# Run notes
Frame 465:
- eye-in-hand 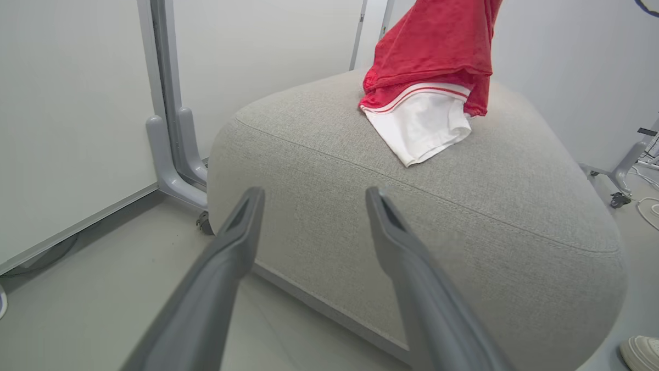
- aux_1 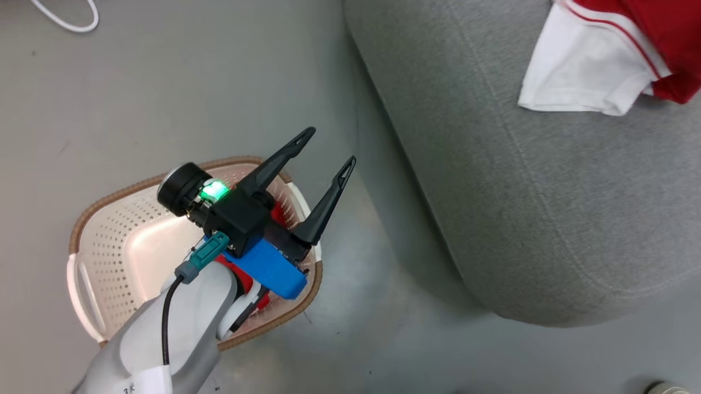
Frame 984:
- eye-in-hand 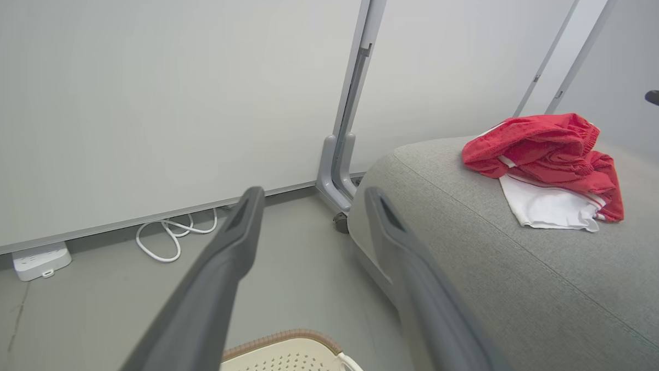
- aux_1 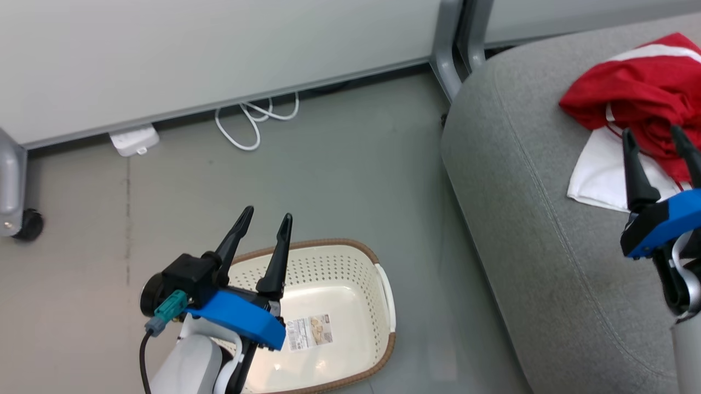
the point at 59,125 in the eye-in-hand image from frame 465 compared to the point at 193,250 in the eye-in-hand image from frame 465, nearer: the point at 59,125 in the eye-in-hand image from frame 465
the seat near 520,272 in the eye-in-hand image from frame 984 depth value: 35.2 centimetres
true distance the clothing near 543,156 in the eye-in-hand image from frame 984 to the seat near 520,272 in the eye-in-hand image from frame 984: 20.2 centimetres
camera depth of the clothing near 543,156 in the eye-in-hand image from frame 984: 42.9 centimetres
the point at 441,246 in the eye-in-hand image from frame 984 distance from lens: 43.3 centimetres
